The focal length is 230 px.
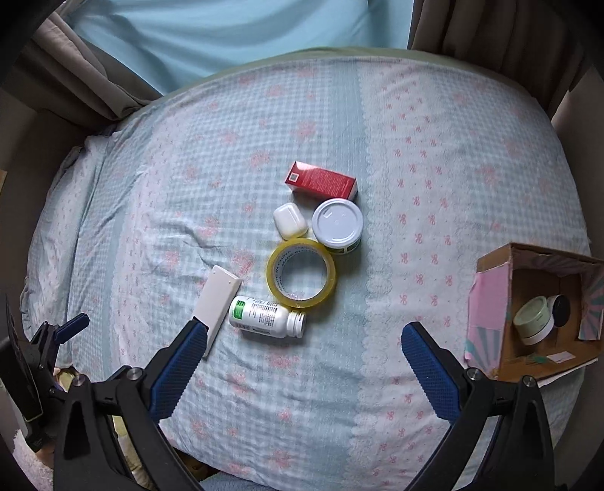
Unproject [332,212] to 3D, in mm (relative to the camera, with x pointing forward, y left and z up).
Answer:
(306, -39, 62)

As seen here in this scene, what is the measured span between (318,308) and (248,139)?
1.162 ft

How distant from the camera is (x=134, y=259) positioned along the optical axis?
0.44 metres

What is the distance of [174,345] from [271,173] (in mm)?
362

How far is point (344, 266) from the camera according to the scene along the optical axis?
33.8 cm

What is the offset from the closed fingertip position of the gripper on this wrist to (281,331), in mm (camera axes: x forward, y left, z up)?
(174, 30, -62)

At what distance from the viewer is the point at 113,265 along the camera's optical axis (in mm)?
459

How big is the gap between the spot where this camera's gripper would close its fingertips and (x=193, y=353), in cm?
6.3

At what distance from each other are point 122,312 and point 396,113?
741 millimetres

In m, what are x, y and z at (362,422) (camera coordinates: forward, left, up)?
(0.279, -0.090, -0.248)

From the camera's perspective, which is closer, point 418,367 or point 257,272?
point 418,367

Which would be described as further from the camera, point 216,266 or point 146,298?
point 146,298

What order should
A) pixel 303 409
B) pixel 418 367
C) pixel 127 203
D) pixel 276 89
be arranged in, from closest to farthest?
1. pixel 418 367
2. pixel 303 409
3. pixel 276 89
4. pixel 127 203

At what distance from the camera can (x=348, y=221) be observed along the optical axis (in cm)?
29.9

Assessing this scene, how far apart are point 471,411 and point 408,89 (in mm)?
548

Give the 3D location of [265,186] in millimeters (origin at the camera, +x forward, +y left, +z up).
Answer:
(391, 64, 127)

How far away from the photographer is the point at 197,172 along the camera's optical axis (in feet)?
1.43

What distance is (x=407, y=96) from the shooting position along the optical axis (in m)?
0.36

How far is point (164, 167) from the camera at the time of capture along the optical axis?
1.550ft

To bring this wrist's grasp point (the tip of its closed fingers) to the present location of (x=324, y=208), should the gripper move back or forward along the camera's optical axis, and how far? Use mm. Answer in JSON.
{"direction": "forward", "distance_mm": 178}

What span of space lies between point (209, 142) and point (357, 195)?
0.35 metres

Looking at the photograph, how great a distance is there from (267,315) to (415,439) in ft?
1.02

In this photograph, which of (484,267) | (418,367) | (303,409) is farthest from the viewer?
(303,409)

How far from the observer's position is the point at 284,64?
43.6 cm

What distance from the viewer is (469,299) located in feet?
0.91

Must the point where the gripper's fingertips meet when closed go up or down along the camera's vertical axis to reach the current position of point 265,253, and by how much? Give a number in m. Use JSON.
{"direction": "up", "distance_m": 0.044}

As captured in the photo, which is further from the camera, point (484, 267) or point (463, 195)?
point (463, 195)
